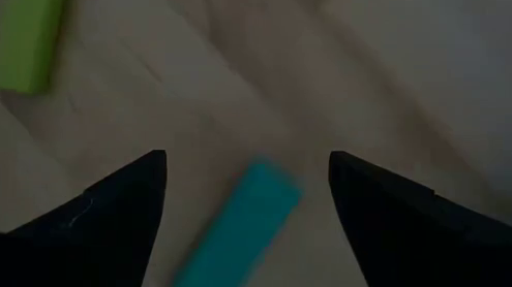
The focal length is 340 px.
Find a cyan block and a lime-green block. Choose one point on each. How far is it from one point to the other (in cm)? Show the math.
Cyan block: pixel (240, 220), depth ~ 14.6 cm
Lime-green block: pixel (34, 9), depth ~ 15.2 cm
Gap across the image ~ 13.3 cm
Depth gap = 15.2 - 14.6 = 0.6 cm
Total distance = sqrt(gap across the image**2 + depth gap**2) = sqrt(13.3**2 + 0.6**2) = 13.3 cm
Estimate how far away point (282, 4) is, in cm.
15.9
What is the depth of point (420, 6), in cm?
15.6
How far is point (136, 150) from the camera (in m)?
0.16
